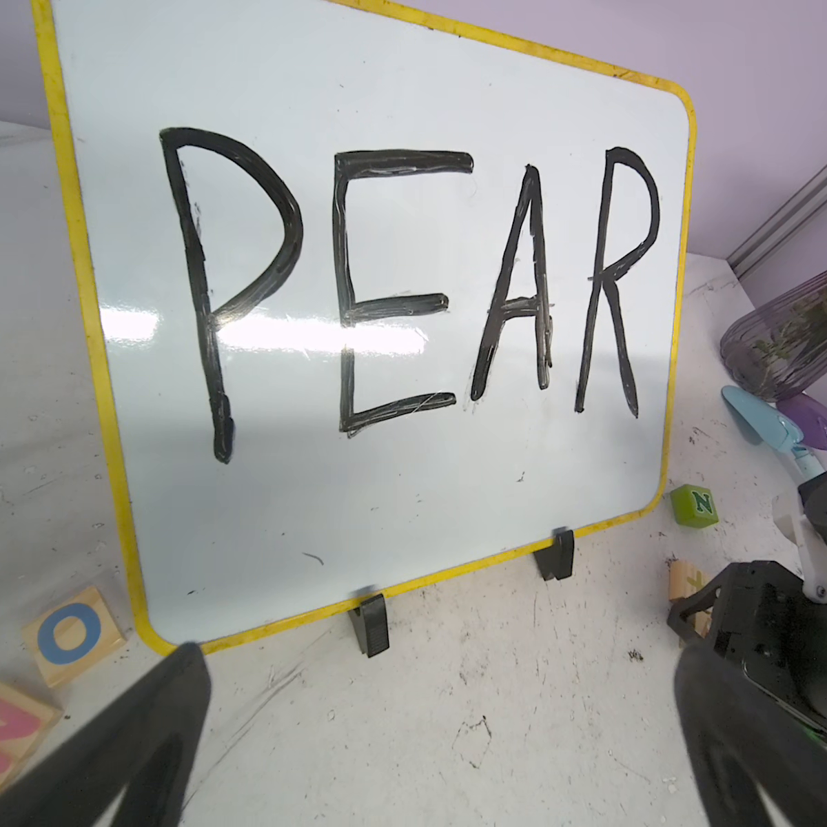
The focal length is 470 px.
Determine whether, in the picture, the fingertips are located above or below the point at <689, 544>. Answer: In the picture, the fingertips are below the point at <689, 544>.
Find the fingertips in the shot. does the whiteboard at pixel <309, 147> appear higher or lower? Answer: The whiteboard at pixel <309, 147> is higher in the shot.
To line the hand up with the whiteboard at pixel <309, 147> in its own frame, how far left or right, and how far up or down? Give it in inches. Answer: Shift 2.4 inches to the left and 3.6 inches up.
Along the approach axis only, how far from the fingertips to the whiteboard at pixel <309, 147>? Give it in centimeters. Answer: The whiteboard at pixel <309, 147> is 17.4 centimeters ahead.
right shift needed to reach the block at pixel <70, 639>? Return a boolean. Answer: false
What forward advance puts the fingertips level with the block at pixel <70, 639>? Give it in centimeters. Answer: Something like 8.3 centimeters.
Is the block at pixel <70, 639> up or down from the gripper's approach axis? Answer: In the gripper frame, pointing straight at the block at pixel <70, 639> requires the gripper to move down.
